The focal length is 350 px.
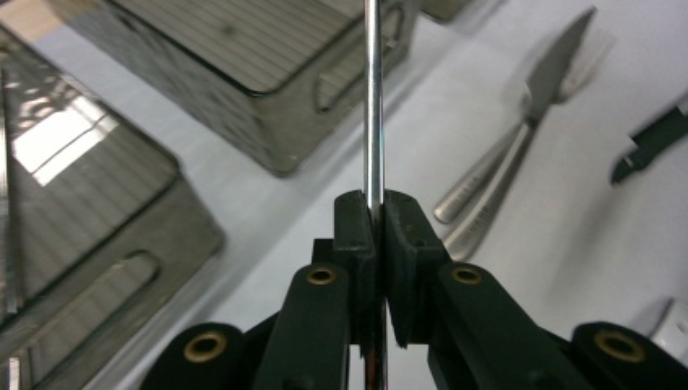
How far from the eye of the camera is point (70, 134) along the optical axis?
0.766 feet

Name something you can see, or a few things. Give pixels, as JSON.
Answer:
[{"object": "rod", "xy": [374, 98]}]

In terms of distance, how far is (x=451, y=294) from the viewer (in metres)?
0.064

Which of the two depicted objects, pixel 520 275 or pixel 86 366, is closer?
pixel 86 366

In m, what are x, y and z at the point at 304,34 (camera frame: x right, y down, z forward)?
(-0.032, -0.128, 0.280)

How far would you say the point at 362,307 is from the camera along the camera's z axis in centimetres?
7.8

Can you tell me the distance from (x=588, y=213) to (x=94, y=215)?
11.79 inches

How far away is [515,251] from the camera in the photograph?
0.671 ft

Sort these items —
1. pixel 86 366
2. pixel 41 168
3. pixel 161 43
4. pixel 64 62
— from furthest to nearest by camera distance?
pixel 64 62 > pixel 41 168 > pixel 161 43 > pixel 86 366

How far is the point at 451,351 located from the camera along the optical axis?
65mm

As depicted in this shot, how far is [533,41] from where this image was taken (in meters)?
0.285

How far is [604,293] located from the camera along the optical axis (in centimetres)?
19.4

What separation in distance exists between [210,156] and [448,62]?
7.50 inches

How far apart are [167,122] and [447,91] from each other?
19.9 cm

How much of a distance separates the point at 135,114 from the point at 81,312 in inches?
6.11

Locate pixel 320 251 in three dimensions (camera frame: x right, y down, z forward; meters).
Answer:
(-0.006, 0.014, 0.089)

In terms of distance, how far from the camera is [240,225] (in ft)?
0.687

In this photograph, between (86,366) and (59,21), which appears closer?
(86,366)
